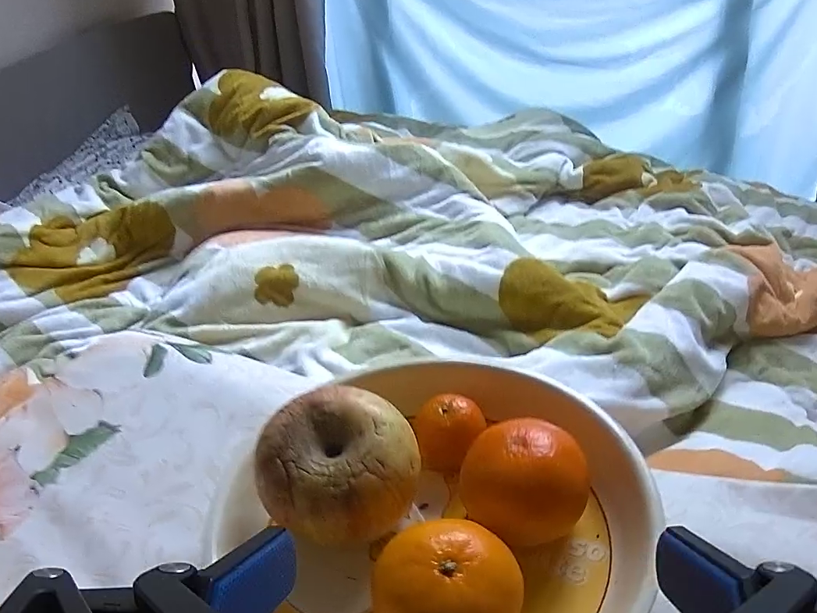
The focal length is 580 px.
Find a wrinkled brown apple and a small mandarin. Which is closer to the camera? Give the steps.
Wrinkled brown apple: pixel (339, 466), depth ≈ 22.1 cm
Small mandarin: pixel (450, 431), depth ≈ 27.3 cm
Depths: 22.1 < 27.3
Closer to the camera: wrinkled brown apple
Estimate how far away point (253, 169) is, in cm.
90.9
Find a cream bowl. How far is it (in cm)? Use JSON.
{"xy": [636, 462], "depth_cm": 25.0}
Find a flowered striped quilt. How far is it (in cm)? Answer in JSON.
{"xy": [464, 259], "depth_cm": 71.7}
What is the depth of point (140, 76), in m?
1.182
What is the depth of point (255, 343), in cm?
67.2
